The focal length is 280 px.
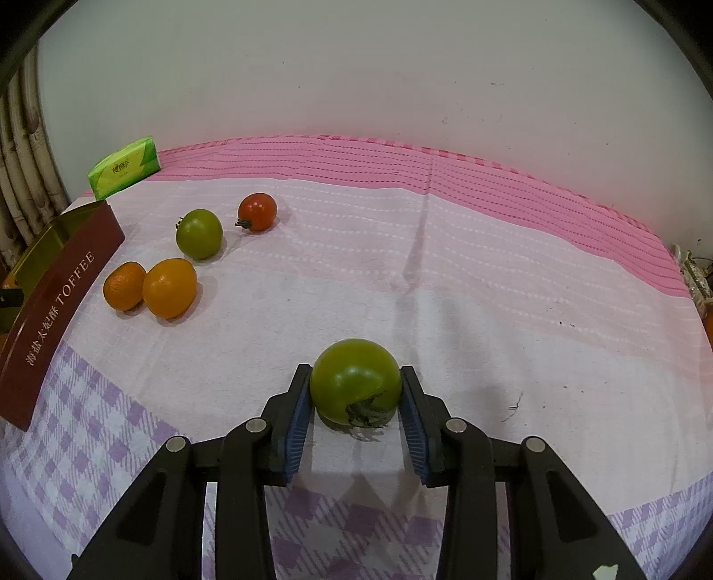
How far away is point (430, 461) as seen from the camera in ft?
0.204

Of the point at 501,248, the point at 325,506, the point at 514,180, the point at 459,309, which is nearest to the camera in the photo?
the point at 325,506

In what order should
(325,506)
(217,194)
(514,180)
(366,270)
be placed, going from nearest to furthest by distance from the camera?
(325,506)
(366,270)
(217,194)
(514,180)

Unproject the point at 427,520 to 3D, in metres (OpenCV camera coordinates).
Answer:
(0.030, 0.090, 0.083)

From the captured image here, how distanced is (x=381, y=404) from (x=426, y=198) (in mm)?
201

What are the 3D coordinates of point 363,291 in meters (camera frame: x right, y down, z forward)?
(0.005, -0.006, 0.163)

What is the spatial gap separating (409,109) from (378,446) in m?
0.384

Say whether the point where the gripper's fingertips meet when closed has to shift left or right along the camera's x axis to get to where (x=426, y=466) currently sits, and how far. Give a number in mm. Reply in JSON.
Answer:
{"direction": "right", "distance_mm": 18}

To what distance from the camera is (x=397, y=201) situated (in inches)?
9.12

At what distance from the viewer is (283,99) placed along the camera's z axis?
32.4 cm

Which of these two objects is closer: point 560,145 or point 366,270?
point 366,270

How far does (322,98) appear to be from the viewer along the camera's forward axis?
12.47 inches

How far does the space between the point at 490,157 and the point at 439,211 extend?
7.83 inches

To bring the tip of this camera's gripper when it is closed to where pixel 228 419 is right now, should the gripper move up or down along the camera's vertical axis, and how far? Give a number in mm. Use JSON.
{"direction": "down", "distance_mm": 19}

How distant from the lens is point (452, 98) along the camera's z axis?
274mm

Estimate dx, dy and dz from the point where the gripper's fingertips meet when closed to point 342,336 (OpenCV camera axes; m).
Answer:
(-0.007, -0.018, 0.014)

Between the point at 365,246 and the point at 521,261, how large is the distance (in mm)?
124

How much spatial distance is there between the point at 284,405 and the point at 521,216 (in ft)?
0.885

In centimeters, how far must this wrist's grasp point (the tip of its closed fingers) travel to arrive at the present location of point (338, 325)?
3.1

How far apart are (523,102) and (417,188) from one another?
8.84 inches

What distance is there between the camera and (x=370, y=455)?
10.3 centimetres

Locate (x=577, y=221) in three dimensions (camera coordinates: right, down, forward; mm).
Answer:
(269, -97, 241)

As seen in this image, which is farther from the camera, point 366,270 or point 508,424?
point 366,270

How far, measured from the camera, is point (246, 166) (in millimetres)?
296

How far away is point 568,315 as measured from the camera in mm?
153

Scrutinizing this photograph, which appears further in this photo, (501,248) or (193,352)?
(501,248)

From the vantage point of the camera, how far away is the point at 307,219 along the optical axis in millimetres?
213
